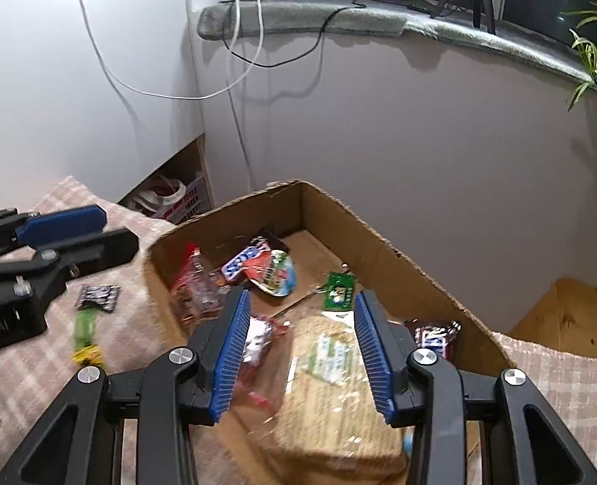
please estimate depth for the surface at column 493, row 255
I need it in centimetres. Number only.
60.3

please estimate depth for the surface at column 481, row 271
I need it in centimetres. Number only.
64.9

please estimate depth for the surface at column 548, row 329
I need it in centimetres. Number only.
52.4

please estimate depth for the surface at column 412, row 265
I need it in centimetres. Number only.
22.0

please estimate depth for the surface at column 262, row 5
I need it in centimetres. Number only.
45.5

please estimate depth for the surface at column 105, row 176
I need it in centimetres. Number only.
51.0

